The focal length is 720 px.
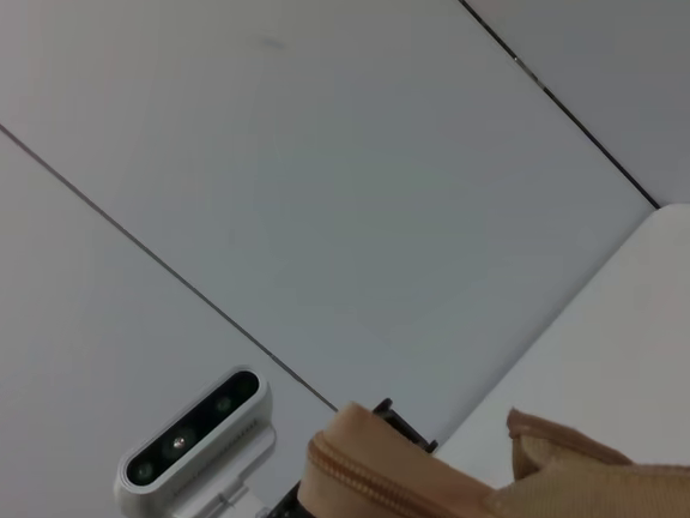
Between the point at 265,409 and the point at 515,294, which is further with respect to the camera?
the point at 515,294

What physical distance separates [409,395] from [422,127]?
284 mm

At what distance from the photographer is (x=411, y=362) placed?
777 mm

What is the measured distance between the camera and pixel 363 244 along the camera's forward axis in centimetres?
75.0

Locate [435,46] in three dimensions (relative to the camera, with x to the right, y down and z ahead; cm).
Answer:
(9.1, -21.4, 73.8)

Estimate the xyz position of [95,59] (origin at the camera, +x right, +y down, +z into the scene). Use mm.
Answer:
(-231, -185, 679)

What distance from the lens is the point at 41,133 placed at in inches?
26.74

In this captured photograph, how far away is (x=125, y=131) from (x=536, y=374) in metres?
0.470

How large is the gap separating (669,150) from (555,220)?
131mm

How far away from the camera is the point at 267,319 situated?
0.740m

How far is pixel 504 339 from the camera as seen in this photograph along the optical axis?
0.795 meters

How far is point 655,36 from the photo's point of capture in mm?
616

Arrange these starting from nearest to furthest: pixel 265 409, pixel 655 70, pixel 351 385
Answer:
pixel 265 409
pixel 655 70
pixel 351 385

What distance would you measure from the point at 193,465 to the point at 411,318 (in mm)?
432

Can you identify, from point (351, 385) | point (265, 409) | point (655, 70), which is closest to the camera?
point (265, 409)

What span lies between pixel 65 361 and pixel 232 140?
26.9 centimetres

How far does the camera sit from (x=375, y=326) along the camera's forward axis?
76.4 cm

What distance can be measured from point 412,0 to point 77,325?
0.458 metres

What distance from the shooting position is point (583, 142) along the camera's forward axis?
2.559ft

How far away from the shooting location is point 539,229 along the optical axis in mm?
785

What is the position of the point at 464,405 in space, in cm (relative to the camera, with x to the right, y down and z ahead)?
(13.1, 16.1, 79.4)

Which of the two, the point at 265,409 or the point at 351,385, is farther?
the point at 351,385

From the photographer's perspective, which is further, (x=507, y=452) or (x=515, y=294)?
(x=515, y=294)
